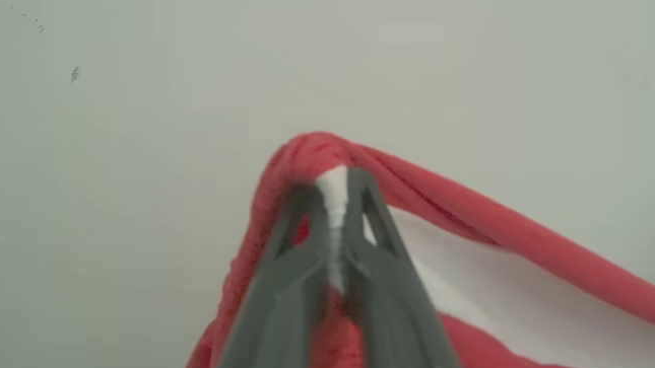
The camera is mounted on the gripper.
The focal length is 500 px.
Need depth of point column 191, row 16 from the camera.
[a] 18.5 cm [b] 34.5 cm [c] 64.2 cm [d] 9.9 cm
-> b
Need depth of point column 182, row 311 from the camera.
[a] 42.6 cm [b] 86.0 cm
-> a
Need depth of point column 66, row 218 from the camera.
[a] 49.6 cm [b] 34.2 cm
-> b
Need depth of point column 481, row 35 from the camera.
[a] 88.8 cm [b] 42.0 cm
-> b
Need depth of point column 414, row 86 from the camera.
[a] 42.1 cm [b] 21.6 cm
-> a
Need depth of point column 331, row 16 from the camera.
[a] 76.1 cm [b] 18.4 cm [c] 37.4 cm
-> c
